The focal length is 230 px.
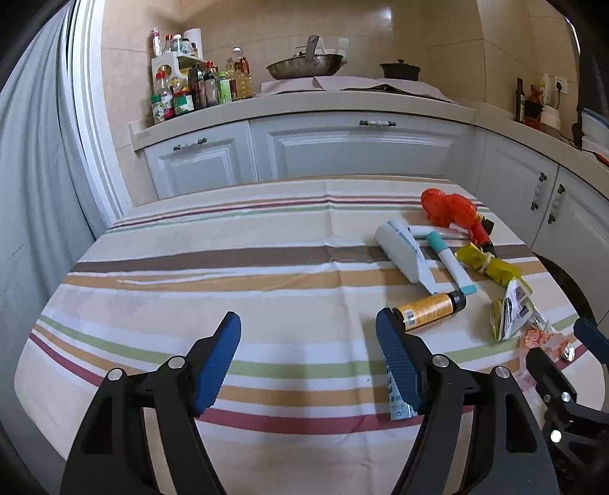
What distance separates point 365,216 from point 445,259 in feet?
0.42

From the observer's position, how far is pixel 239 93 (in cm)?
77.8

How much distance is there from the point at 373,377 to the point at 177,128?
79.7 centimetres

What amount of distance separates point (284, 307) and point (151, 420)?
15.1 cm

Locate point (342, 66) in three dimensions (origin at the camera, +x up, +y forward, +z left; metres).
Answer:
(0.972, 0.896, -0.177)

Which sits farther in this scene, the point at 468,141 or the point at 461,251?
the point at 468,141

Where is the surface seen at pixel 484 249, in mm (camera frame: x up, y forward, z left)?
(8, 214, -204)

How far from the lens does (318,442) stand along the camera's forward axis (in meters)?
0.11

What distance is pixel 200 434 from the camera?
10.9cm

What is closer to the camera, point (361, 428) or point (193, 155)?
point (361, 428)

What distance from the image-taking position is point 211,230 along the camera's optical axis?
313mm

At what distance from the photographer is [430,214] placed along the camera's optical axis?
0.935 ft

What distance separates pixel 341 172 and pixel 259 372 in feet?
2.31

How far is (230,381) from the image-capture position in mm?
143

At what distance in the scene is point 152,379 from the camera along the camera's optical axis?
0.211ft

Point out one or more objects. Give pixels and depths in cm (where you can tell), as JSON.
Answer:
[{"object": "orange bottle", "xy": [428, 310], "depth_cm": 15.6}, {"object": "black pot", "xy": [399, 71], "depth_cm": 69.8}, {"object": "wok", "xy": [305, 67], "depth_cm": 64.5}, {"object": "curtain", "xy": [34, 190]}, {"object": "striped tablecloth", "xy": [228, 267], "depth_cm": 24.6}, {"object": "white tube", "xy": [399, 253], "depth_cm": 21.4}]

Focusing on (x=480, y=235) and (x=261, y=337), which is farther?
(x=480, y=235)

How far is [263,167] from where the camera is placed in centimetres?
70.9
